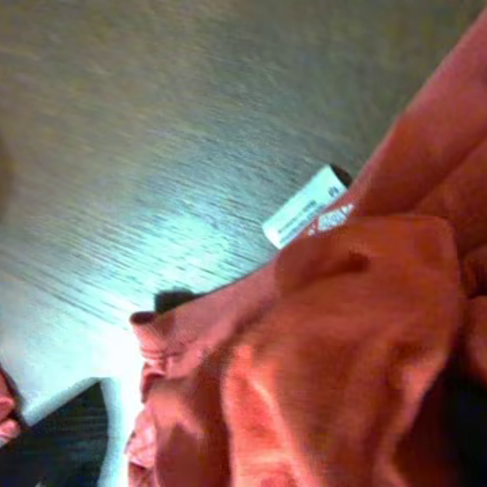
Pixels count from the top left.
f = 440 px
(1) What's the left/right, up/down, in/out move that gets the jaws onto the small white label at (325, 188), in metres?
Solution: right: 0.013 metres, then up: 0.028 metres, then forward: 0.058 metres
